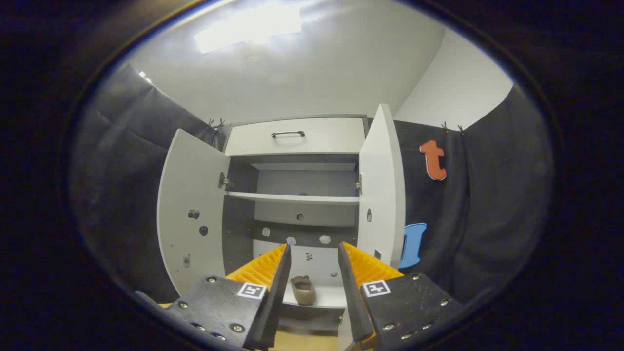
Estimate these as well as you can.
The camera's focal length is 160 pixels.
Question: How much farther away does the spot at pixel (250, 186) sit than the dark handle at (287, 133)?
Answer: 0.194 meters

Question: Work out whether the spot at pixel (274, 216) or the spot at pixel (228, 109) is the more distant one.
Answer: the spot at pixel (228, 109)

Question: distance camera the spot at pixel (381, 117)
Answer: 0.233 meters

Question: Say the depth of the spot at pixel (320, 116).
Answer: 0.534 meters

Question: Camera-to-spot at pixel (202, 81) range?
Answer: 1.290 meters

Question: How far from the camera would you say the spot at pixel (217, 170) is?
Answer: 0.466 meters

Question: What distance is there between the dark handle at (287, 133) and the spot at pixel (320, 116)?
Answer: 0.143 meters

